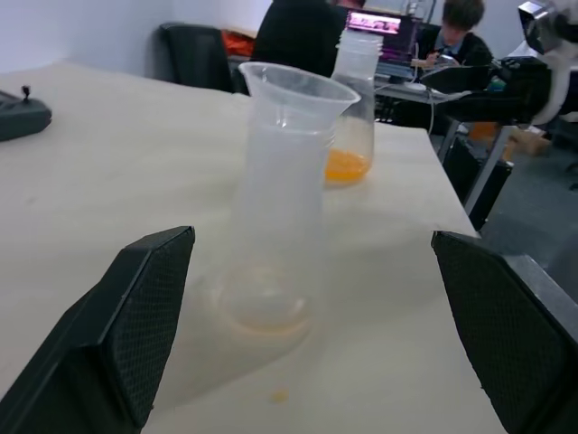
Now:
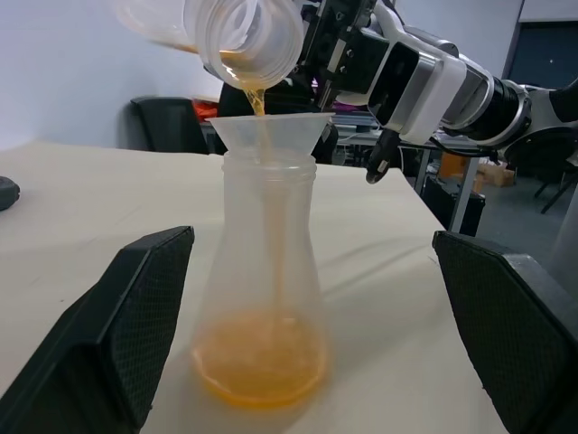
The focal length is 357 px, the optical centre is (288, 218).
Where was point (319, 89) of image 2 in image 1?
moved
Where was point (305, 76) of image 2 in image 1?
moved
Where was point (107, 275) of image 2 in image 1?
on the gripper
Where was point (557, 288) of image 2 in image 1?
on the gripper
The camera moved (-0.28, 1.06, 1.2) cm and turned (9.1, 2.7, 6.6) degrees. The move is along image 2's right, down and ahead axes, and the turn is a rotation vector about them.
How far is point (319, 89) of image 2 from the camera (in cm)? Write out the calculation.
Same point in image 1: it moved, so can't triangulate
Estimated depth ≈ 21.6 cm
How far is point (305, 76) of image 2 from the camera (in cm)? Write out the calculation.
Same point in image 1: it moved, so can't triangulate
Estimated depth ≈ 21.8 cm
